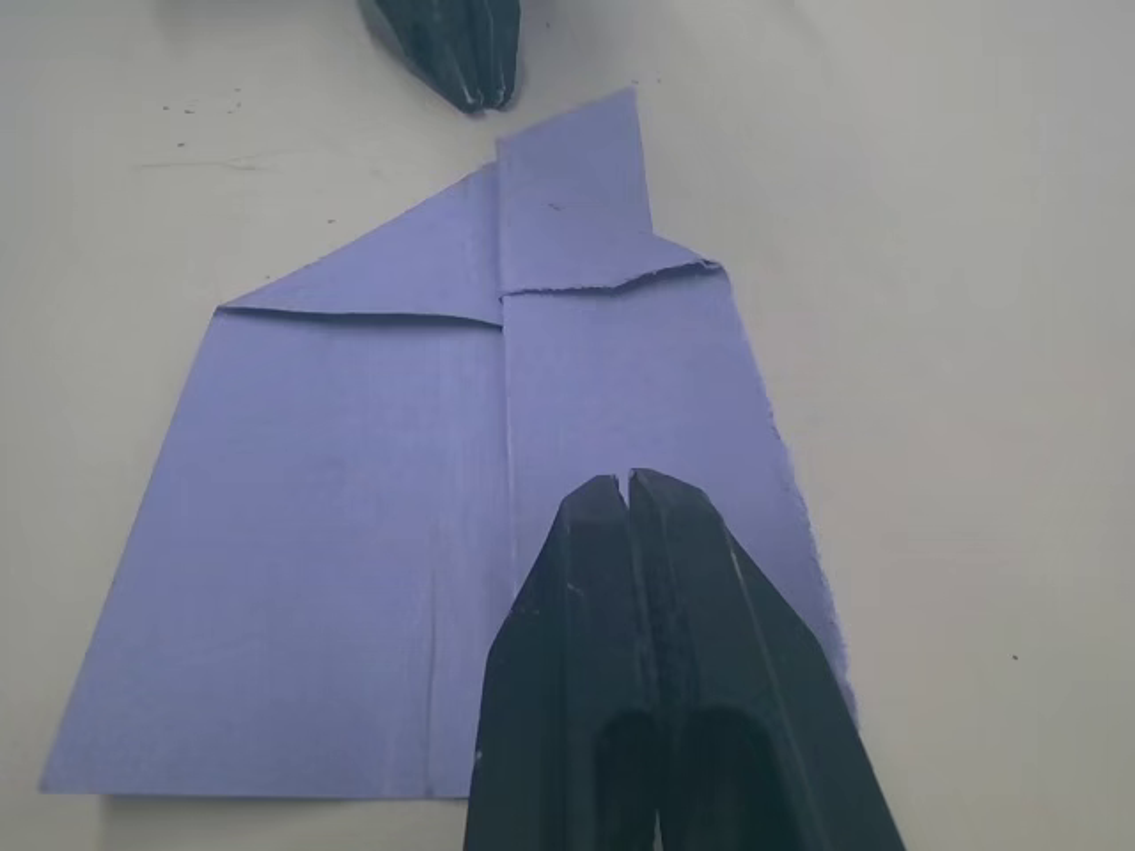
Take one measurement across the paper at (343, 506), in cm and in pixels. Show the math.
Actual size ≈ 10.2 cm
Opposite edges: (115, 578), (758, 376)
Size in pixels = √((758 − 115)² + (578 − 376)²) = 674 px
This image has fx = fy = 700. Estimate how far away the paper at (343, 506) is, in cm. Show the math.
Depth = focal length × actual size / size in pixels = 700 × 10.2 / 674 = 10.6 cm
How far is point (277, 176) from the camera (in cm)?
13.6
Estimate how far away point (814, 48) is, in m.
0.169
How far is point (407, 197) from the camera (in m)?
0.137
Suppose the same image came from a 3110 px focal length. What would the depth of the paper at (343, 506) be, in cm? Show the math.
Depth = focal length × actual size / size in pixels = 3110 × 10.2 / 674 = 47.1 cm
